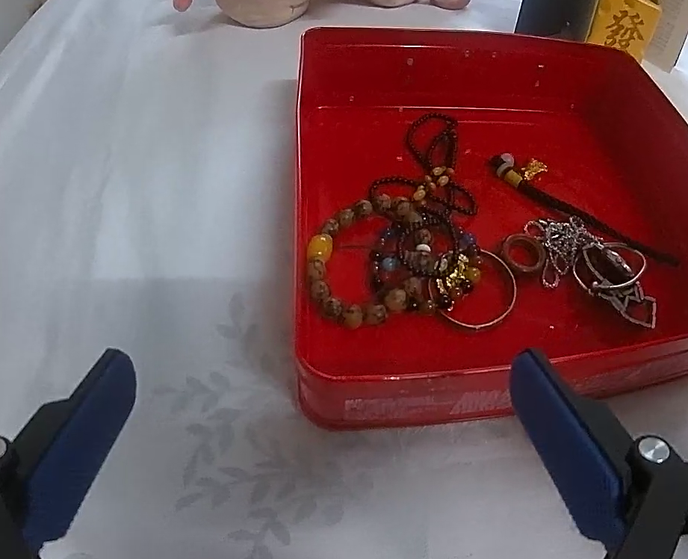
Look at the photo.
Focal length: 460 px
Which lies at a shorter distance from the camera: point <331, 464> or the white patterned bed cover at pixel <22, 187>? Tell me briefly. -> Looks like point <331, 464>.
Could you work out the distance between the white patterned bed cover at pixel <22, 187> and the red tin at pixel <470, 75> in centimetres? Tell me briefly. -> Close to 34.1cm.
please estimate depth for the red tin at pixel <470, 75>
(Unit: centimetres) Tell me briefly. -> Close to 29.6cm.
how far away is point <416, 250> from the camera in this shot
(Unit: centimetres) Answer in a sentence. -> The depth is 23.8cm.
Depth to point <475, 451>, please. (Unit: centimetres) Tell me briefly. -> About 19.4cm from the camera.
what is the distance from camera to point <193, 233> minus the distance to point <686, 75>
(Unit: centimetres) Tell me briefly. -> -14.0cm, approximately.
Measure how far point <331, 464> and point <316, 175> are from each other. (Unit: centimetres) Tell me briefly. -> approx 17.2cm
